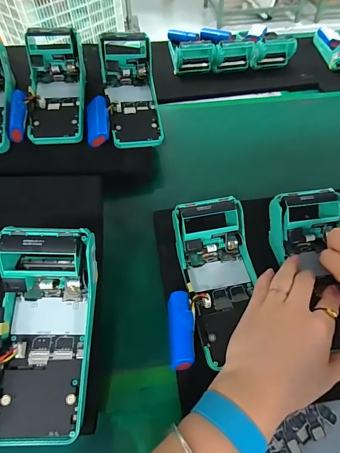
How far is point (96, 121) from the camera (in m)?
0.43
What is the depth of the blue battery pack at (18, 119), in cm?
43.2
